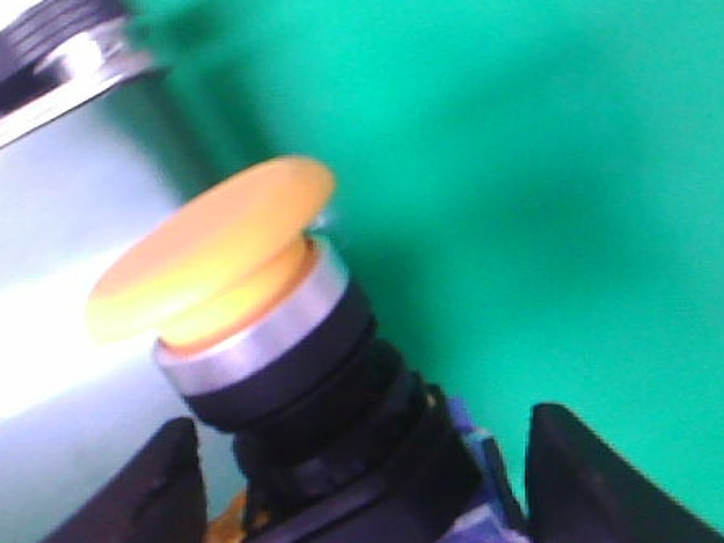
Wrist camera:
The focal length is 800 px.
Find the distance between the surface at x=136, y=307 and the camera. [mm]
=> 98mm
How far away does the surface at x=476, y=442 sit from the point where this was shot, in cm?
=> 12.1cm
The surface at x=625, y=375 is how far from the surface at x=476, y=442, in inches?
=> 5.9in
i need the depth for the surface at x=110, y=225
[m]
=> 0.188m
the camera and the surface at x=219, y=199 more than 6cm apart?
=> Yes
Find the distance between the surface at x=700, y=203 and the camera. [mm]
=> 249mm
